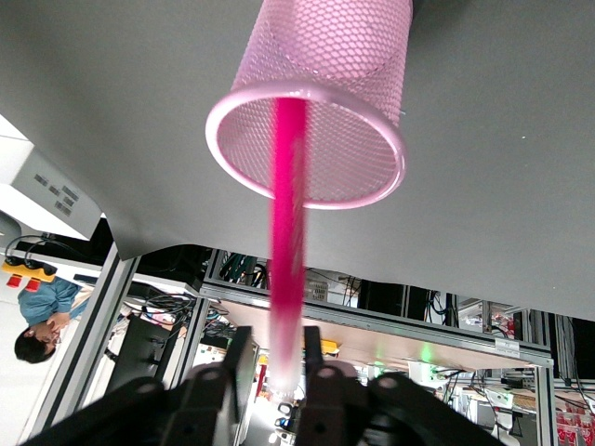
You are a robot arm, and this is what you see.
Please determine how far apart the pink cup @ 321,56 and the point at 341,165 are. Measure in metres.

About 0.073 m.

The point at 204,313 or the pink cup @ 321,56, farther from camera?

The point at 204,313.

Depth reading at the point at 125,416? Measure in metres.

About 0.098 m.

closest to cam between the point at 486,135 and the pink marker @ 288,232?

The pink marker @ 288,232.

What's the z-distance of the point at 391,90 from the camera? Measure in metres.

About 0.145 m.

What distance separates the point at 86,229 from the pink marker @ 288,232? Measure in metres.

About 0.539 m.

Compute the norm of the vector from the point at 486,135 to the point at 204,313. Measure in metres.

About 1.250 m.

